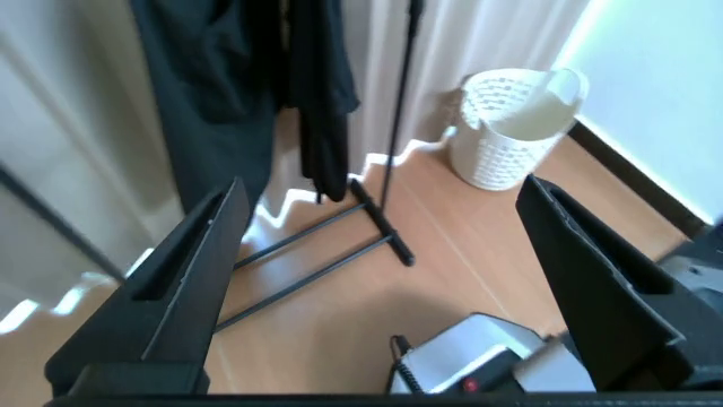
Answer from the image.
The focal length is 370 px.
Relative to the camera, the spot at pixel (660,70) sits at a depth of 1206 millimeters.
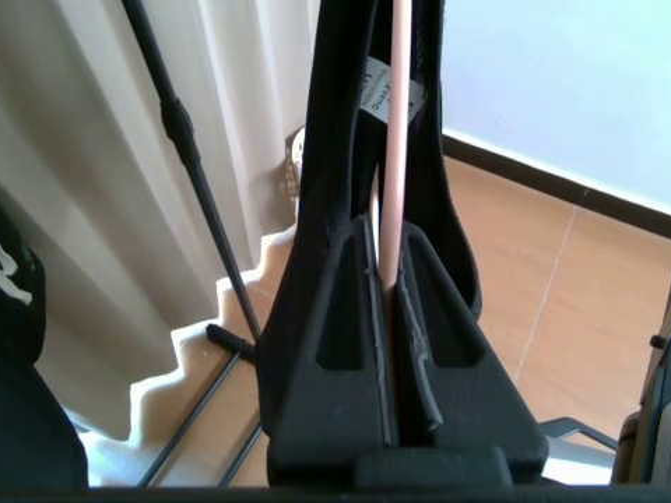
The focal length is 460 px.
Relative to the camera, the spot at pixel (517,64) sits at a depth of 1233 millimeters.
